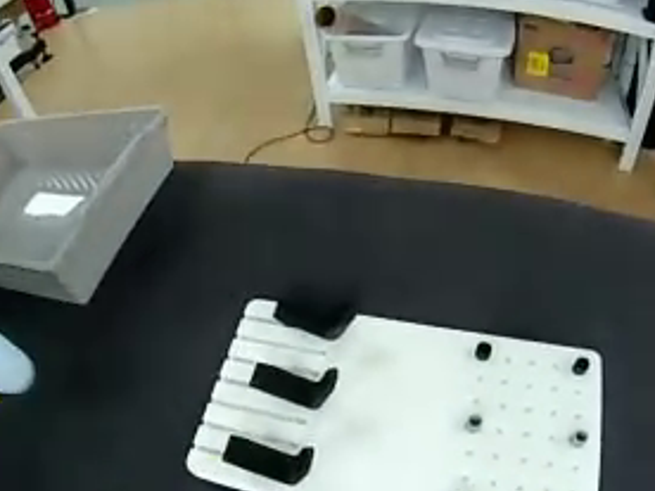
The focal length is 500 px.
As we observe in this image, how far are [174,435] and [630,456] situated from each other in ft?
1.14

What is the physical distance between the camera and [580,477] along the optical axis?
0.938 feet

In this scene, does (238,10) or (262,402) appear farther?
(238,10)

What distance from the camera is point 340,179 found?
53.1 cm

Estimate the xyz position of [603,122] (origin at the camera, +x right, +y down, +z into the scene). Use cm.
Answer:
(93.8, -46.2, 151.6)

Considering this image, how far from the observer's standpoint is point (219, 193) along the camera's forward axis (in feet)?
1.77

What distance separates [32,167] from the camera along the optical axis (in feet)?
2.12

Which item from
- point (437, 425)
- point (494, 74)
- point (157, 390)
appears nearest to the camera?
point (437, 425)

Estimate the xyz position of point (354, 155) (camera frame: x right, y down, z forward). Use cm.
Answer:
(9.4, -31.8, 174.4)

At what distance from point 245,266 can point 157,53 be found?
260.6 centimetres

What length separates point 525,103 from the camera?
5.244 ft

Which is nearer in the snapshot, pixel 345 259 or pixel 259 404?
pixel 259 404

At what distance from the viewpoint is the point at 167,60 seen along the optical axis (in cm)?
254.3

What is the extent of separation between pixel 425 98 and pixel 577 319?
4.631 ft

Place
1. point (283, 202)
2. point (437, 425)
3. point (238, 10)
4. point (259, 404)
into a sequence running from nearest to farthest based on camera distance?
point (437, 425)
point (259, 404)
point (283, 202)
point (238, 10)

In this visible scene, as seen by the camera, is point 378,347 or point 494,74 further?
point 494,74

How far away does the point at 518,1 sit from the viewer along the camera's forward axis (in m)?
1.28

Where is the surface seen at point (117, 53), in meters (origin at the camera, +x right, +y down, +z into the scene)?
(-1.282, -1.241, 2.781)

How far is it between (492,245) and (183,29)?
9.552 ft

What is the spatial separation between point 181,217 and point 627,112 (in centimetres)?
166.1

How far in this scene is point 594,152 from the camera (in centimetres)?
163.0

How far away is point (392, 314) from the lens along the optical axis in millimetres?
407

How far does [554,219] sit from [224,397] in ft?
1.13
